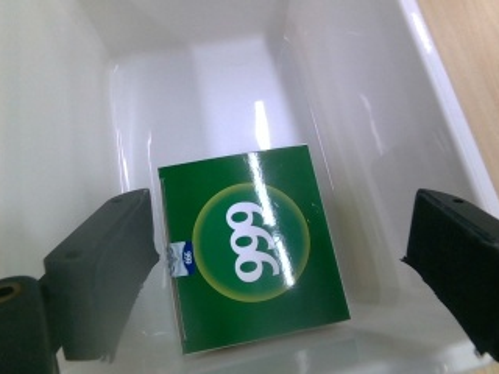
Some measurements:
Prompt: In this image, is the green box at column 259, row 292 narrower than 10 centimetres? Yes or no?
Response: Yes.

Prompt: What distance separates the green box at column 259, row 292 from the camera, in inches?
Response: Roughly 5.8 inches.

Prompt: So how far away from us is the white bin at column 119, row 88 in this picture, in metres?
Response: Roughly 0.262 metres.

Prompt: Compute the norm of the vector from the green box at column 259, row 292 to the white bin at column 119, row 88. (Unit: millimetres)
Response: Roughly 198 millimetres.

